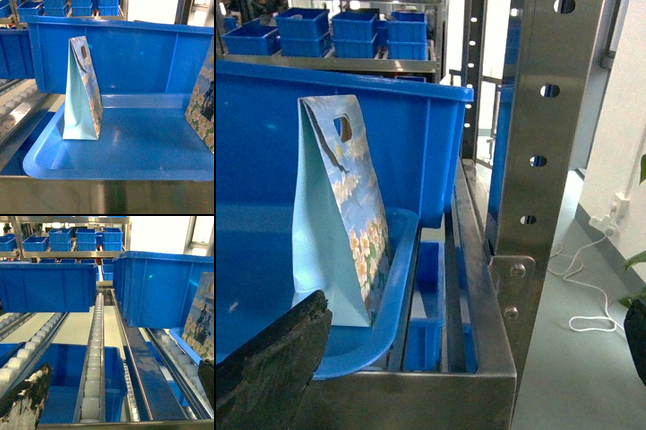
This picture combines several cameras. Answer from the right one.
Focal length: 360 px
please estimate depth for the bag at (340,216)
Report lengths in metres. 0.235 metres.
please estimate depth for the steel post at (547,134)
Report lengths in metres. 0.251 metres.
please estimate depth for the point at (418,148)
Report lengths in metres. 0.401 metres.
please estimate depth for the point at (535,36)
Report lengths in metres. 0.223 metres.
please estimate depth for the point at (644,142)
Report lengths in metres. 1.311 metres.
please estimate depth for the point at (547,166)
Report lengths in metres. 0.262 metres.
